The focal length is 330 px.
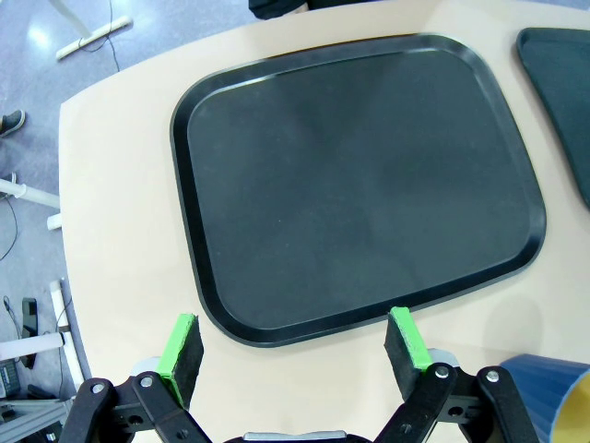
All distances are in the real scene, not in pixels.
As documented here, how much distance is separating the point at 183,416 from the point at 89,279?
28.9 centimetres

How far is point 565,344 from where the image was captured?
264 millimetres

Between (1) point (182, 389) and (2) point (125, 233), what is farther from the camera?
(2) point (125, 233)

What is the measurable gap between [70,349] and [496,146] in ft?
5.09

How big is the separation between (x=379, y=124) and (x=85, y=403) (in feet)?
1.01

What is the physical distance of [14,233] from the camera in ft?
4.11

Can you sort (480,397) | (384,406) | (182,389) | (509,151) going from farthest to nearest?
(509,151)
(384,406)
(182,389)
(480,397)

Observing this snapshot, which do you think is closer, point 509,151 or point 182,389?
point 182,389

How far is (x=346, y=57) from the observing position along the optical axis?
1.029ft

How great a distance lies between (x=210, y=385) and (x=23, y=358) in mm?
1577

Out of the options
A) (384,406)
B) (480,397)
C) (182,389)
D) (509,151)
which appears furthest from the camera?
(509,151)

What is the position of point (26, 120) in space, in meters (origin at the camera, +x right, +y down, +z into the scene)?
(-1.508, -0.603, 1.367)

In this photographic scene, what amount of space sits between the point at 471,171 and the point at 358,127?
120 millimetres

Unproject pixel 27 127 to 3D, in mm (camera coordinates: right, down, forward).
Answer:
(-1479, -553, 1359)

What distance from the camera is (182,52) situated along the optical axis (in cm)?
33.2

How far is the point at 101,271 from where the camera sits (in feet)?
0.99

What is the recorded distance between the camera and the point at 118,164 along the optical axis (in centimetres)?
31.7

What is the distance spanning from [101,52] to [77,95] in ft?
4.89

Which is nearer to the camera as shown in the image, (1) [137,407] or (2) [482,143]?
(1) [137,407]

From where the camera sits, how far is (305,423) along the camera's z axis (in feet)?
0.90

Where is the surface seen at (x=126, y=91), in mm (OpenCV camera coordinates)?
(-193, -156, 329)

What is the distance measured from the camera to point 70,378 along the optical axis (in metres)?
1.14

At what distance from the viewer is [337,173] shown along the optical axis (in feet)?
0.98
